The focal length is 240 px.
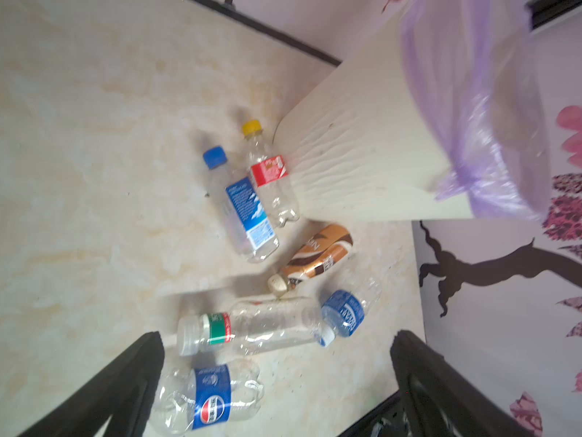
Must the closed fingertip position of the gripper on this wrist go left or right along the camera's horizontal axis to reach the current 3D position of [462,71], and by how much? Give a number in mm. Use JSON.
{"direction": "right", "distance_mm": 136}

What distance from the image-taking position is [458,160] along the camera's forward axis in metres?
0.21

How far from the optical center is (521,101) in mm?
345

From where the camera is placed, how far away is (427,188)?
0.826ft

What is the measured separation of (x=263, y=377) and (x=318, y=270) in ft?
0.58

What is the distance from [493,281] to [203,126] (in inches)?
28.56

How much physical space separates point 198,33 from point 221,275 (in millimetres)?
355

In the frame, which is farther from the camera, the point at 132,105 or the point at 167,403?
the point at 132,105

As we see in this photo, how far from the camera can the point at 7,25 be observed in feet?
0.77

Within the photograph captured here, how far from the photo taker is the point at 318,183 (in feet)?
1.18

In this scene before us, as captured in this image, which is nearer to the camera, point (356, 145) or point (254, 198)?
point (356, 145)

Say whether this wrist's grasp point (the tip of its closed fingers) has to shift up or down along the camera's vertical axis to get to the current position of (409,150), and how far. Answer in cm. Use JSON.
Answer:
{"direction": "up", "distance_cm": 10.8}

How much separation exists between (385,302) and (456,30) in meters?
0.52

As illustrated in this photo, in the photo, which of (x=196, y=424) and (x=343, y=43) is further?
(x=343, y=43)

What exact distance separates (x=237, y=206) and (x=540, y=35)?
0.73 metres

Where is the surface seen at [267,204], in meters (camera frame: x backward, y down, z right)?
(-0.370, -0.022, -0.037)

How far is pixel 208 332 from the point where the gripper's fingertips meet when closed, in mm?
231

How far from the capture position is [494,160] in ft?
0.66

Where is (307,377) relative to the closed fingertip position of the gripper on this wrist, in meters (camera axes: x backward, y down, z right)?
(-0.340, 0.210, 0.034)

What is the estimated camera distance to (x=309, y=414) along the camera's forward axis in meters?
0.43

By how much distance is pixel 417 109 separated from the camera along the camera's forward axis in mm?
220

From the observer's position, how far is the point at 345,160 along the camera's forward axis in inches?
11.84

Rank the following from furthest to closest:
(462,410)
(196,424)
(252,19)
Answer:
(252,19)
(196,424)
(462,410)

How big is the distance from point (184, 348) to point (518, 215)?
1.191 feet

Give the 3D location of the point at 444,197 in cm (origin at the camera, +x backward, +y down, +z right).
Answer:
(-24.6, -2.0, 14.8)

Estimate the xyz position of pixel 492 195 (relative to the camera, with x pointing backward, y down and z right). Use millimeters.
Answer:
(-222, -19, 174)

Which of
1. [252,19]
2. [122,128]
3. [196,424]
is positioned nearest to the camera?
[196,424]
